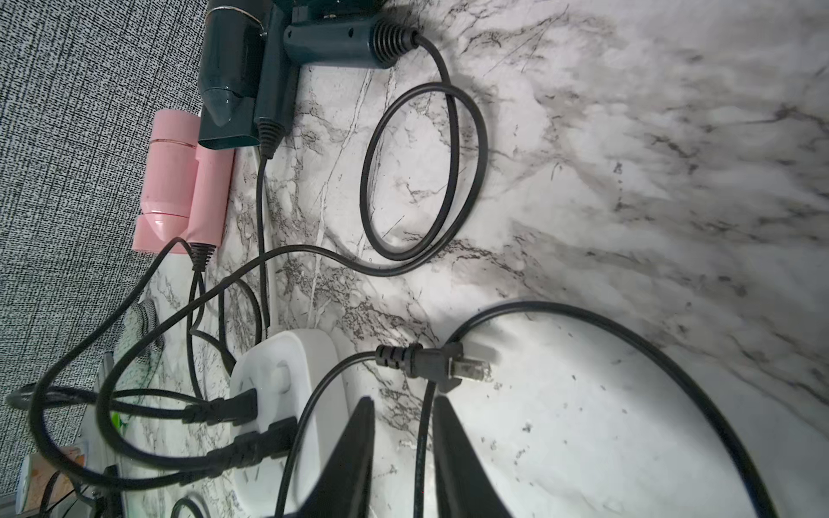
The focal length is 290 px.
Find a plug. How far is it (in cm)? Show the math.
Position in the image: (441, 365)
Edges: (395, 368), (490, 366)
Size in the image = sqrt((490 - 395)**2 + (368 - 366)**2) = 95 px
Actual size ~ 4.8 cm
Distance = focal length * actual size / size in the image = 290 * 4.8 / 95 = 14.7 cm
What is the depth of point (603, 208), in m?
0.130
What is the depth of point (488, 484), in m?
0.061
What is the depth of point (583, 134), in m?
0.140
